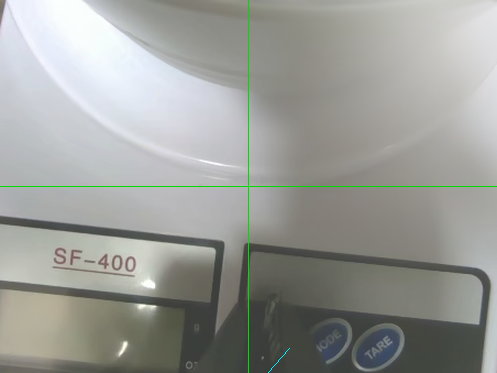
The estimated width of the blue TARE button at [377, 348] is 1.1cm.
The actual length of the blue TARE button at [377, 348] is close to 1.6cm.
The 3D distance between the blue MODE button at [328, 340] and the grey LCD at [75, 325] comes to 6.8cm.
